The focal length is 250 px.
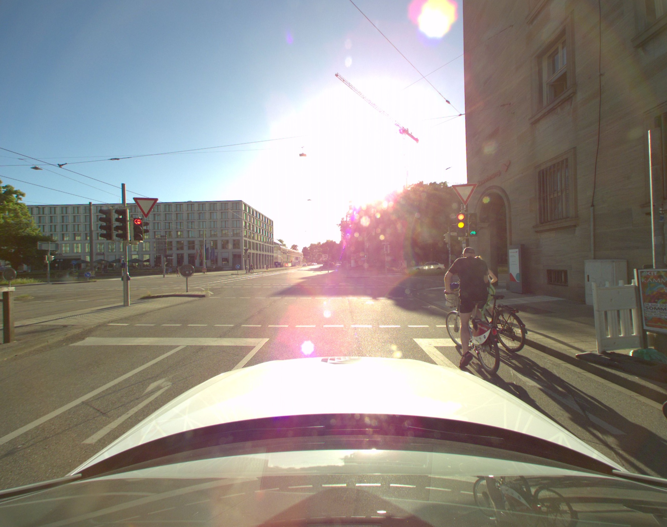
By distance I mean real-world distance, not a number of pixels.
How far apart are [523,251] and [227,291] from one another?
14.3m

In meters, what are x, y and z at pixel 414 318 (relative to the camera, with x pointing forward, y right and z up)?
(7.04, 2.16, -1.58)

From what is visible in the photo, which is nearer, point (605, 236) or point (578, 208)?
point (605, 236)

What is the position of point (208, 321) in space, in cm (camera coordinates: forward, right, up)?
(686, -357, -160)

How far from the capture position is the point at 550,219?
8.80 metres

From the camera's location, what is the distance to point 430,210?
1634 inches

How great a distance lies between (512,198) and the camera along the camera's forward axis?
423 inches

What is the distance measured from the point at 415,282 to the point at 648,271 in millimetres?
15405

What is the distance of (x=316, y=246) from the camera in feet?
260

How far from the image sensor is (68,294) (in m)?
14.5

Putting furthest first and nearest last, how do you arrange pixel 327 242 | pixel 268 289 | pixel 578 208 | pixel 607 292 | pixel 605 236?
pixel 327 242 > pixel 268 289 > pixel 578 208 > pixel 605 236 > pixel 607 292

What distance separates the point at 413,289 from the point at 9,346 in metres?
14.2

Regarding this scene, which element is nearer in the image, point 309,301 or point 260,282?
point 309,301

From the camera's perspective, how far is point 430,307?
886 cm

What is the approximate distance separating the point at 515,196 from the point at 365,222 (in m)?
36.5

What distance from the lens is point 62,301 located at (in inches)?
458

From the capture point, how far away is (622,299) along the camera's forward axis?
3.70 metres

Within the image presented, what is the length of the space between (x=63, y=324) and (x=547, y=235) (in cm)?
1504

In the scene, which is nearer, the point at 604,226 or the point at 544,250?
the point at 604,226

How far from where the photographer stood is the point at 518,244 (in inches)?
390

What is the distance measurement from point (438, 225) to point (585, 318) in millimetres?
38936

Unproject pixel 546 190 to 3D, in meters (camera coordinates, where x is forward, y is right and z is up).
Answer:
(9.10, 7.59, 2.56)

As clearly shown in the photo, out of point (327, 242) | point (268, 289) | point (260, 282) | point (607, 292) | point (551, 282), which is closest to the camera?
point (607, 292)
